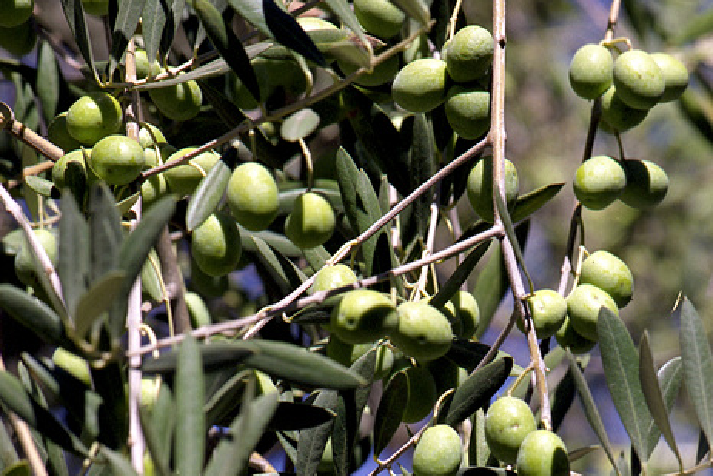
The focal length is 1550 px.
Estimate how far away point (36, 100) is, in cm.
59.9
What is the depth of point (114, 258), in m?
0.395
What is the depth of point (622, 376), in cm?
47.4
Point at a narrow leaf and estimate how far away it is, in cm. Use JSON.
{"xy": [624, 379], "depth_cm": 47.4}
